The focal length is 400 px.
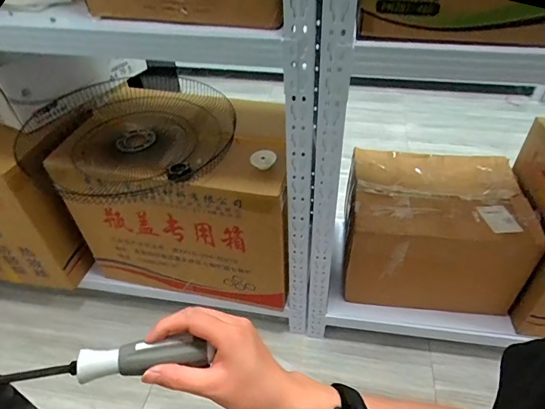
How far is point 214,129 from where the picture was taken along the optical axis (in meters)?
1.106

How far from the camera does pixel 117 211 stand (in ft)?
3.575

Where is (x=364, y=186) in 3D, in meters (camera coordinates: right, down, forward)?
(0.261, -0.052, 1.114)

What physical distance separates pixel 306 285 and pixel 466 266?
16.89 inches

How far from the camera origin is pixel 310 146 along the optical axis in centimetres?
78.6

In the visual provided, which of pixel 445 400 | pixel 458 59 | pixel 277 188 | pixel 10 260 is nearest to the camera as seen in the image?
pixel 458 59

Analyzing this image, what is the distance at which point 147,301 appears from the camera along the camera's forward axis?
137.2 cm

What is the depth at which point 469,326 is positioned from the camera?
3.608ft

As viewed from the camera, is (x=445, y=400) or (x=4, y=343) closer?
(x=445, y=400)

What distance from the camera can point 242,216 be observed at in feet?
3.128

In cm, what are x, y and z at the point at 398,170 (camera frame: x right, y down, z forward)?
(37.0, -10.1, 115.0)

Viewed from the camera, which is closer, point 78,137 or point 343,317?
point 78,137

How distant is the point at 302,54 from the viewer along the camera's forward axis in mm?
672

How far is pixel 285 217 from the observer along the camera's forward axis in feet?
3.100

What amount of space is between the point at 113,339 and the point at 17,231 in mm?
439

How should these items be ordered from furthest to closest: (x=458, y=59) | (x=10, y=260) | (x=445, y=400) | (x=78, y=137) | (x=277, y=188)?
1. (x=10, y=260)
2. (x=445, y=400)
3. (x=78, y=137)
4. (x=277, y=188)
5. (x=458, y=59)

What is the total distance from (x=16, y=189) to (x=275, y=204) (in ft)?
2.142

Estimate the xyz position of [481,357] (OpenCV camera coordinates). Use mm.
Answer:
(628, 459, 1165)

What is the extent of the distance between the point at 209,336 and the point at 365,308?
911 millimetres

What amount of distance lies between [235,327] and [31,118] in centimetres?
103.7

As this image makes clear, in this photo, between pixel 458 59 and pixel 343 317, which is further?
pixel 343 317

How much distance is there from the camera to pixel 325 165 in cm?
80.7

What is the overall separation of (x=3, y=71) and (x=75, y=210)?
1.269ft
